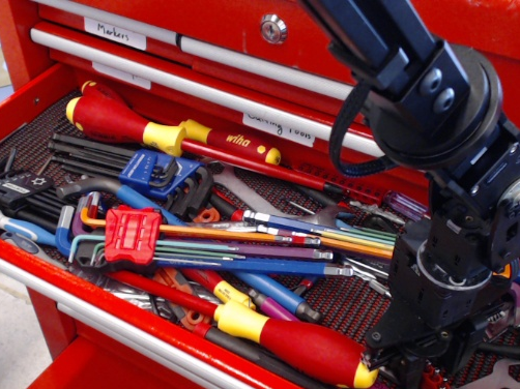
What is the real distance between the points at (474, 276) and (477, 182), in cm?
8.5
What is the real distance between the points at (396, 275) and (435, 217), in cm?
6.5
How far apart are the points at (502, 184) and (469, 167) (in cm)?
2.3
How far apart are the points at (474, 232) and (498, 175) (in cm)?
5.3
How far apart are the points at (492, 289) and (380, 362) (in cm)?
8.2
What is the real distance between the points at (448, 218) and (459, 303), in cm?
6.2
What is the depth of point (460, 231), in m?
0.309
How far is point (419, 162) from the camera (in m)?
0.229
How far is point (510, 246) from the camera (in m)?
0.308
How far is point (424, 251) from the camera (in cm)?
34.5
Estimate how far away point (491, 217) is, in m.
0.286
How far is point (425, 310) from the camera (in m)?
0.362
